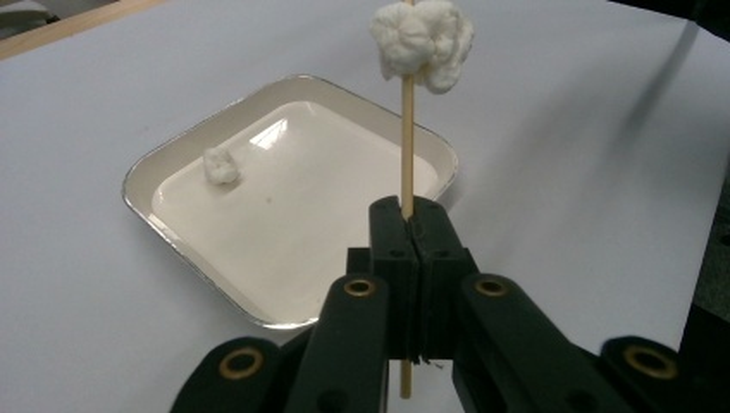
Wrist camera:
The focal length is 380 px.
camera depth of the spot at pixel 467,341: 70 mm
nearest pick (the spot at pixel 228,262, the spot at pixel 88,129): The spot at pixel 228,262
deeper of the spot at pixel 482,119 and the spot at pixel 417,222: The spot at pixel 482,119
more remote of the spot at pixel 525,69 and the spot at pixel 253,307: The spot at pixel 525,69
